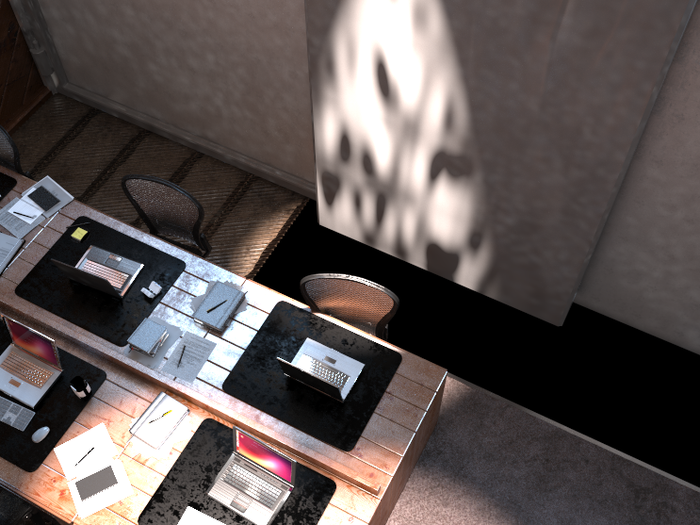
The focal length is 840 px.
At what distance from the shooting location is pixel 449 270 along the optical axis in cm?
583

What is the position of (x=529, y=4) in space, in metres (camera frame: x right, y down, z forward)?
(0.82, -1.19, 3.88)

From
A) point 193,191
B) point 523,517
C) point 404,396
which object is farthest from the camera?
point 193,191

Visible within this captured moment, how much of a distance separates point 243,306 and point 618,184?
89.5 inches

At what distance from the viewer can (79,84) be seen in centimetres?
701

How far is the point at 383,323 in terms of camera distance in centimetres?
500

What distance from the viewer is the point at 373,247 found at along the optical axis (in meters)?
6.07

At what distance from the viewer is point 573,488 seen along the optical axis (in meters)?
5.17

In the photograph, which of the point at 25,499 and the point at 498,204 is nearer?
the point at 25,499

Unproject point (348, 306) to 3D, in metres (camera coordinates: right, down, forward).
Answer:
(-0.01, 0.27, 5.01)

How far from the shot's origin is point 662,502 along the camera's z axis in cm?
512

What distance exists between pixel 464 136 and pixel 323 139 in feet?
3.47

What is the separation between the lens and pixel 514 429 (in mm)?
5403

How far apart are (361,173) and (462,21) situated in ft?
5.07

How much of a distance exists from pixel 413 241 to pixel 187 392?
6.41 ft

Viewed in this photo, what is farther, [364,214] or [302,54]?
[364,214]

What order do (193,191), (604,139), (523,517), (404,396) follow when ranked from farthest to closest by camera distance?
(193,191) > (523,517) > (404,396) > (604,139)

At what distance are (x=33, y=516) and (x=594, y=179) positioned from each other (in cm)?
380

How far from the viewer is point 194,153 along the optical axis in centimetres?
677

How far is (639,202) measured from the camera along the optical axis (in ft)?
16.2

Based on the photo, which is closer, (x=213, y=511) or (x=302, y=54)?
(x=213, y=511)

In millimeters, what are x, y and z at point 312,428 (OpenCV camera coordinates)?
(-209, 921, 4623)

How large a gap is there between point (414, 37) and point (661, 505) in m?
3.19
